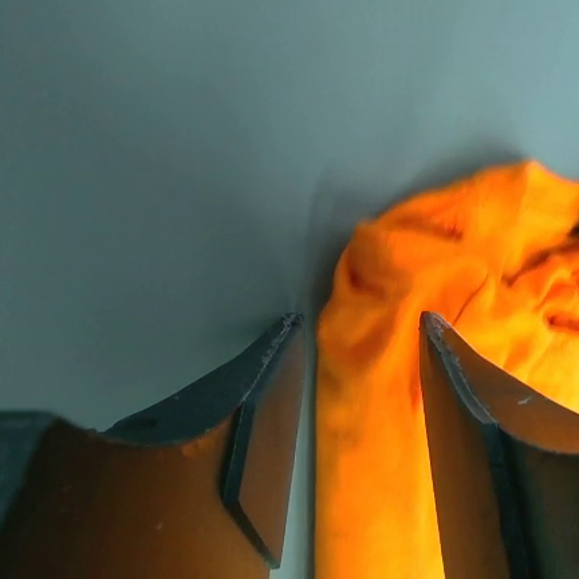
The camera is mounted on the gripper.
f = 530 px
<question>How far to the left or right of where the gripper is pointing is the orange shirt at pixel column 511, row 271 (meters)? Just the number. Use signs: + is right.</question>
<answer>+0.056</answer>
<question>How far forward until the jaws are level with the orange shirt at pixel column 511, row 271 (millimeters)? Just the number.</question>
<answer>41</answer>
